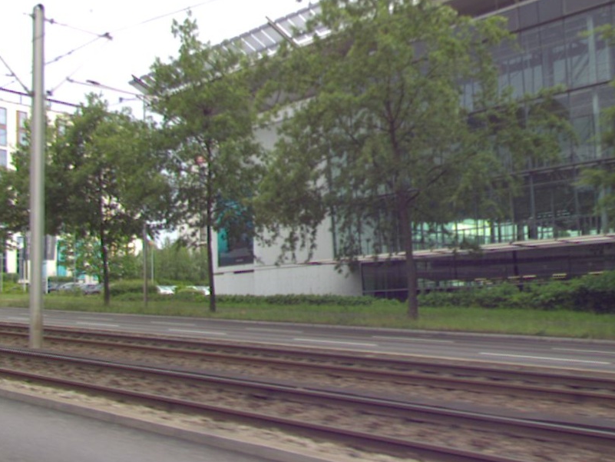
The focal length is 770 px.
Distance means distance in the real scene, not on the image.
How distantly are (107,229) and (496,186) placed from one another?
930 inches

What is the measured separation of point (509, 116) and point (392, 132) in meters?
4.31

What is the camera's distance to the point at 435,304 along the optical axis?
35240mm

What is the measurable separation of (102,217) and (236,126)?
1239cm

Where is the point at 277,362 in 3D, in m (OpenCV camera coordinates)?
(-0.56, 2.44, 14.64)

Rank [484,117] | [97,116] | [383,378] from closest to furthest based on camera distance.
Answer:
1. [383,378]
2. [484,117]
3. [97,116]

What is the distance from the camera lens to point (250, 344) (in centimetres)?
1910

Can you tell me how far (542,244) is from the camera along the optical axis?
119 feet

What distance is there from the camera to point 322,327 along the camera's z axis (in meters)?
29.3

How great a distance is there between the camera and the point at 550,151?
92.8 ft

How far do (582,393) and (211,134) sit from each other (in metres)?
30.5

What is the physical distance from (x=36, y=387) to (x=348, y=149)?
20.0 m

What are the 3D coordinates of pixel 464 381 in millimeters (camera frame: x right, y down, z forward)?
(2457, 2279, 11740)

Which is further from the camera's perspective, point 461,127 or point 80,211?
point 80,211

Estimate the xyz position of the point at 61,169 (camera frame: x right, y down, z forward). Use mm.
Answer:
(-13847, -3377, 44912)

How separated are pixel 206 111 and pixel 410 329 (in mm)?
18271

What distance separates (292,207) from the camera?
92.6 feet

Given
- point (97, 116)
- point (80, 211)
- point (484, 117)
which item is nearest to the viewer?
point (484, 117)

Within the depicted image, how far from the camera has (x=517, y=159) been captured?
26.3 m

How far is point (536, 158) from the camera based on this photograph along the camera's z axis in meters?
25.8

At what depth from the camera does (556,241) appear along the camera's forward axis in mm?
35773

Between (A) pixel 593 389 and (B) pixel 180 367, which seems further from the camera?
(B) pixel 180 367
